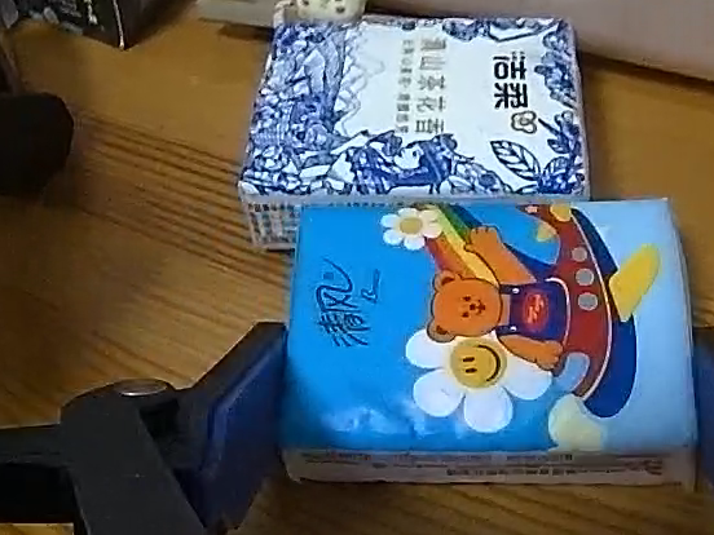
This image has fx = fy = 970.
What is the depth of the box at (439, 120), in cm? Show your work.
Physical size ≈ 6.3 cm
Opposite edges: (248, 138), (580, 107)
Apparent size = sqrt((580 - 248)^2 + (138 - 107)^2) = 333 px
Distance = focal length * physical size / apparent size = 970 * 6.3 / 333 = 18.4 cm
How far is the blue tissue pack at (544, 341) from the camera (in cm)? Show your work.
Physical size ≈ 5.7 cm
Opposite edges: (287, 341), (690, 341)
Apparent size = 690 - 287 = 403 px
Distance = focal length * physical size / apparent size = 970 * 5.7 / 403 = 13.7 cm
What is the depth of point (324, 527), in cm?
14.4
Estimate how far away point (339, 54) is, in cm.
19.2
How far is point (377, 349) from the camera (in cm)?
13.0
